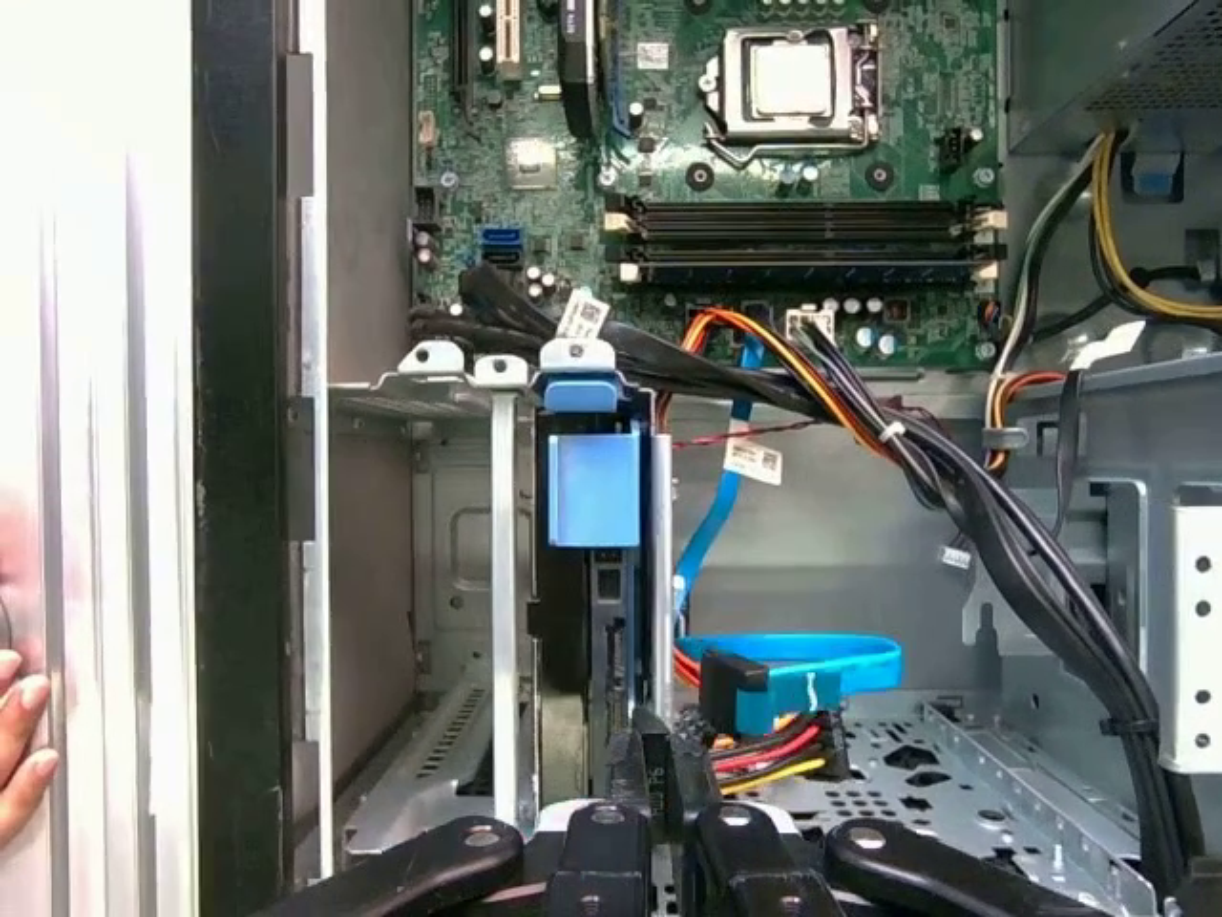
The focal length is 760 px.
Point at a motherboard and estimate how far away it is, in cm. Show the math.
Pixel: (783, 161)
Opposite edges: (415, 184), (999, 184)
Apparent size = 999 - 415 = 584 px
Real size: about 24.3 cm
Depth = focal length * real size / apparent size = 760 * 24.3 / 584 = 31.6 cm
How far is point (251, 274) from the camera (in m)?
0.159
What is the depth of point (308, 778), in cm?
16.8
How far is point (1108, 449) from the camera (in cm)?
24.5
